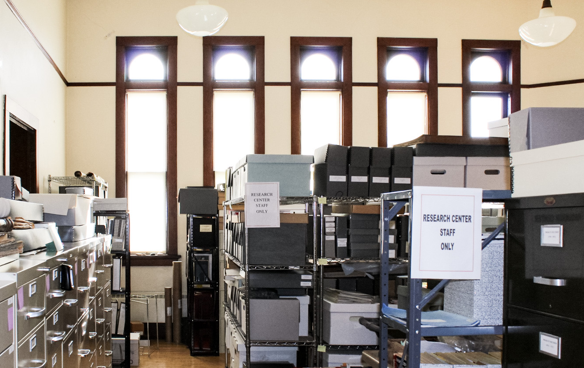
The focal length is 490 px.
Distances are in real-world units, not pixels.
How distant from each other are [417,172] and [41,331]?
2.72 metres

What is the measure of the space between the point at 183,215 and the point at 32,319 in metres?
4.46

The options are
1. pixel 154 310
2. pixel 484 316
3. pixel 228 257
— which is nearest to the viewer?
pixel 484 316

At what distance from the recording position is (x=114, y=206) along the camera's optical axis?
446 centimetres

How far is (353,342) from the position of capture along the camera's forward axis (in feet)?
11.0

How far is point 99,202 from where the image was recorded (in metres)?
4.44

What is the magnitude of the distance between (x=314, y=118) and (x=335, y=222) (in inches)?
115

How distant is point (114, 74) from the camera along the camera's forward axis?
5.93 m

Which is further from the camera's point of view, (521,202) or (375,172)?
(375,172)

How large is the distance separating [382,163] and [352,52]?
3.02 meters

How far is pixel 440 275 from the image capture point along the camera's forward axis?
169cm

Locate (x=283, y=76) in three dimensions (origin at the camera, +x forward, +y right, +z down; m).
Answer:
(6.11, -0.11, -1.34)

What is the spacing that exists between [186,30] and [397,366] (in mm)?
3055

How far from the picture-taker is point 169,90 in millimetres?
5978

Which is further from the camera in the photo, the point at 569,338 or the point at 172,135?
the point at 172,135

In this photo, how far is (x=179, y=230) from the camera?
19.5 ft

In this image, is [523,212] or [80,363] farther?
[80,363]

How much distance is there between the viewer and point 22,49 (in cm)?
403

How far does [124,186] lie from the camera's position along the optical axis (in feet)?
19.3

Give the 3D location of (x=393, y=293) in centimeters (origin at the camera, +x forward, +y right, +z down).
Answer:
(420, 86, 93)

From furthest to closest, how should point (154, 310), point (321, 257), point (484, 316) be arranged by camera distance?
point (154, 310), point (321, 257), point (484, 316)

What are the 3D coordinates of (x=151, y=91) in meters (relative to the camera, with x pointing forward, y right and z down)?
(6.02, -1.75, -1.15)

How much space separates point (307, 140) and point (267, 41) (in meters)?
1.34
